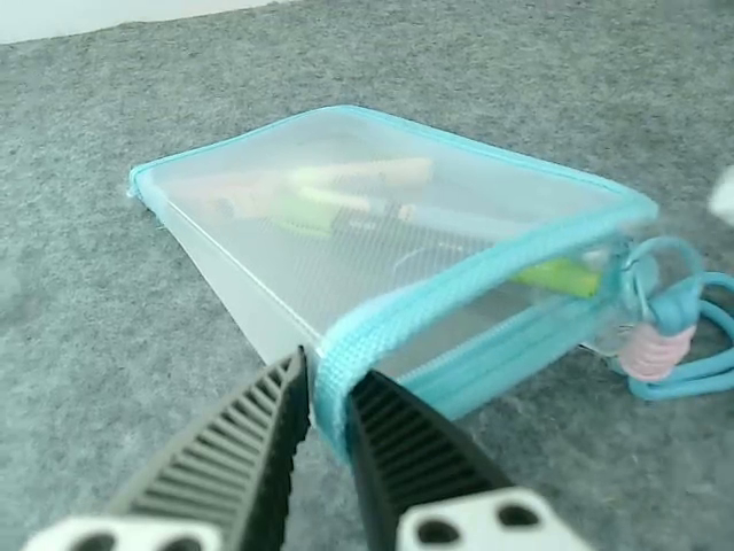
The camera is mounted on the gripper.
Could you figure out which of the surface at (25, 170) and the surface at (68, 308) is farther away? Out of the surface at (25, 170) and the surface at (68, 308), the one further from the camera is the surface at (25, 170).
what depth is the surface at (497, 56) at From the lens, the surface at (497, 56) is about 332 mm away.
How far does the surface at (604, 238) lie from the point of view of this shot? The surface at (604, 238) appears at a camera distance of 151 mm.
The surface at (284, 169) is less than 180 mm from camera, true? (yes/no) No
the depth at the surface at (254, 478)? The depth at the surface at (254, 478) is 84 mm.
Estimate depth: the surface at (656, 173). The photo places the surface at (656, 173) at a depth of 260 mm.
